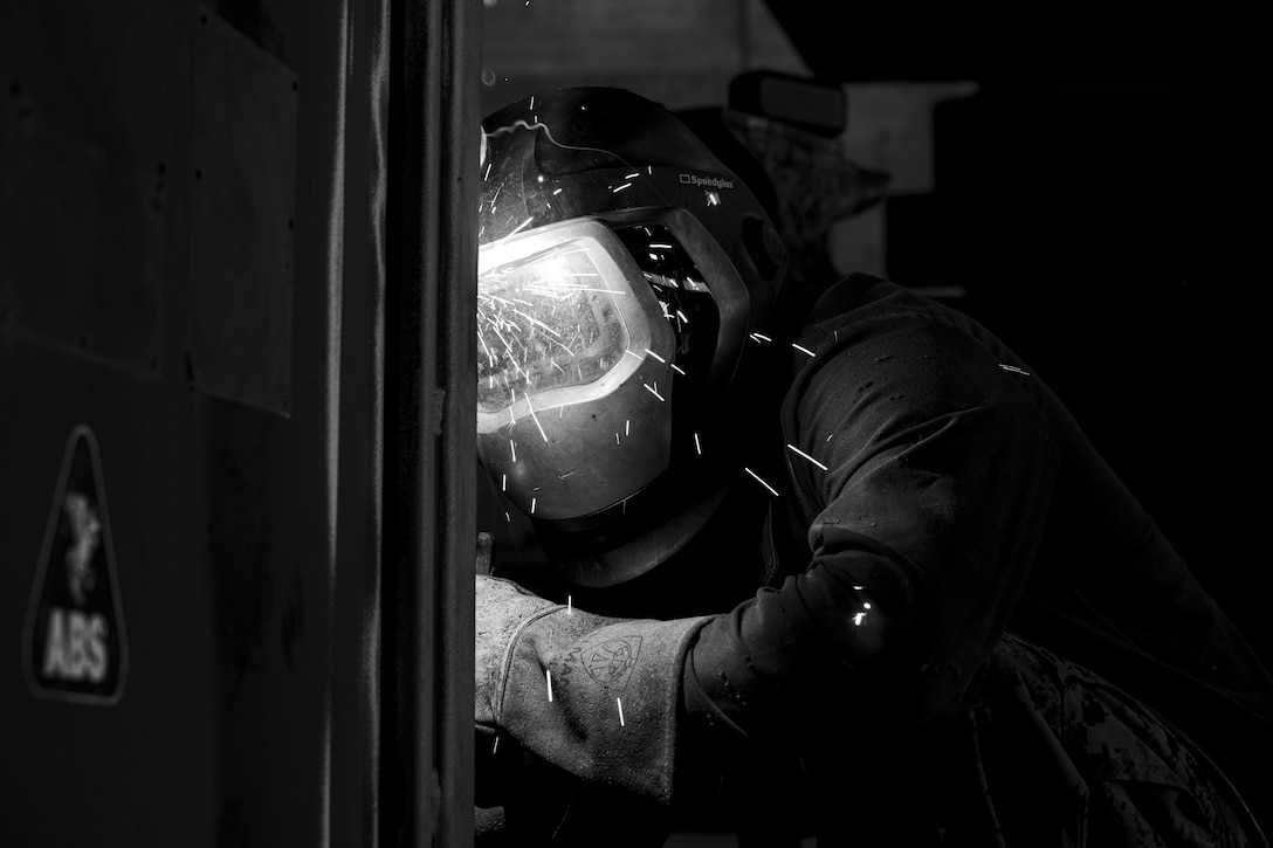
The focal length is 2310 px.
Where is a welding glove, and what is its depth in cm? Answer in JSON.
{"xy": [582, 687], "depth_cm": 156.6}
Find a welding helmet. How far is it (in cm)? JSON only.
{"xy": [611, 325], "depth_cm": 170.8}
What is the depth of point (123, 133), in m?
1.05
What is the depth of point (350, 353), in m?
1.24
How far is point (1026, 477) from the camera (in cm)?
156.0
